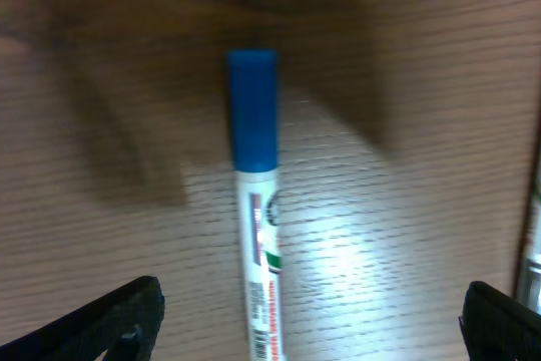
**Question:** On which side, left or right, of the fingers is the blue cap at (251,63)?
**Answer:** left

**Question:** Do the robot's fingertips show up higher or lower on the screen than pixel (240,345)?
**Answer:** higher

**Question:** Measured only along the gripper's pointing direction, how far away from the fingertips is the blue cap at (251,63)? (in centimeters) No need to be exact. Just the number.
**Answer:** 4

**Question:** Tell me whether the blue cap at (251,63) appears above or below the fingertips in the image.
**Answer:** above

